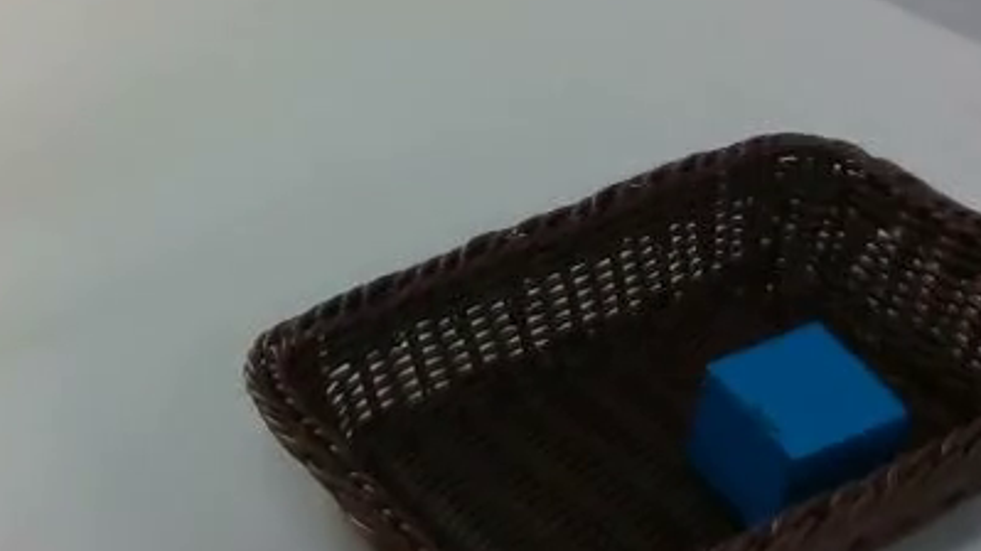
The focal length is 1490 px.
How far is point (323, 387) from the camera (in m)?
0.582
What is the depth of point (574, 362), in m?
0.631
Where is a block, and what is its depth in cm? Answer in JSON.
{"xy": [795, 414], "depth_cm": 52.4}
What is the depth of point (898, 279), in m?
0.624
